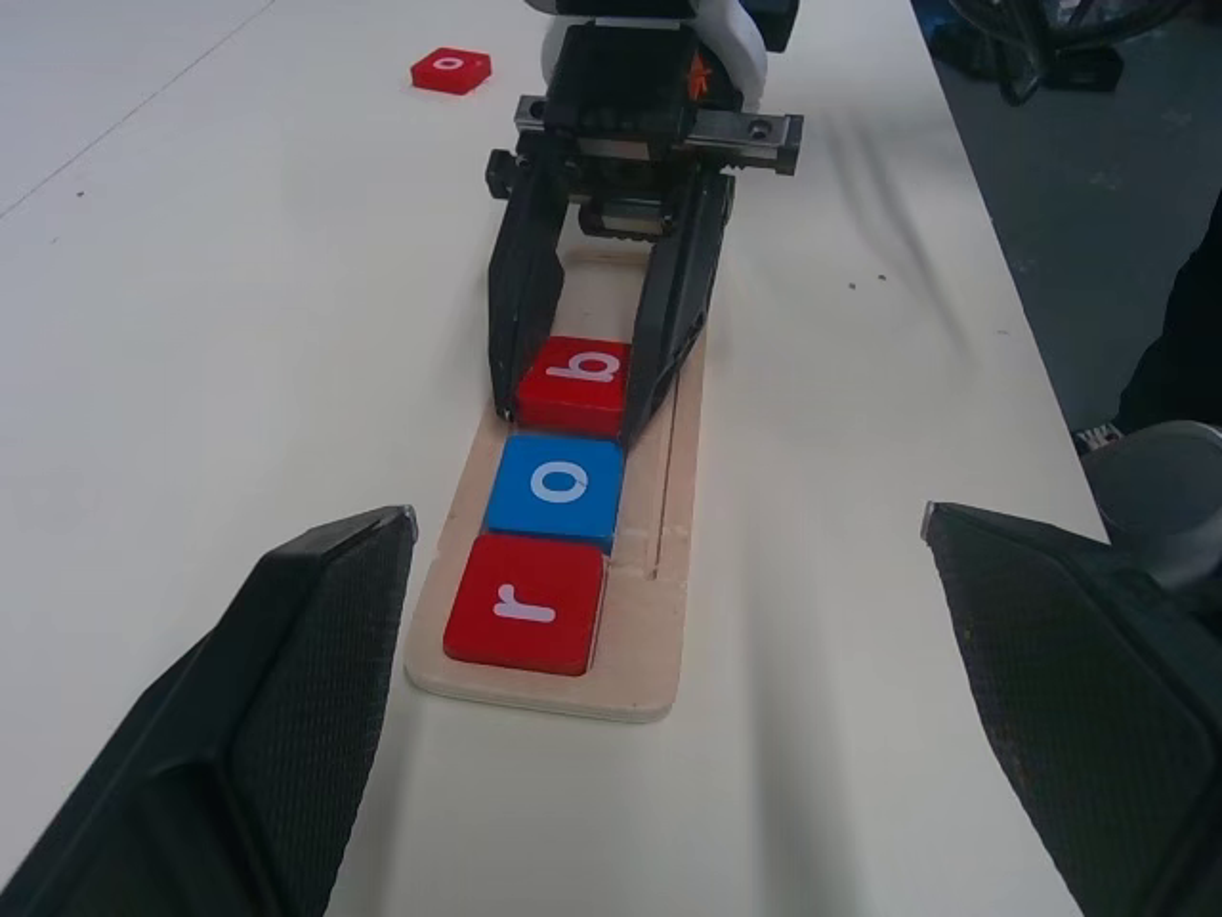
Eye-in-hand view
In this picture, how far from the camera is the blue block?
(1) 188 mm
(2) 280 mm
Answer:
1
How broad is the blue block?
(1) 31 mm
(2) 57 mm
Answer:
1
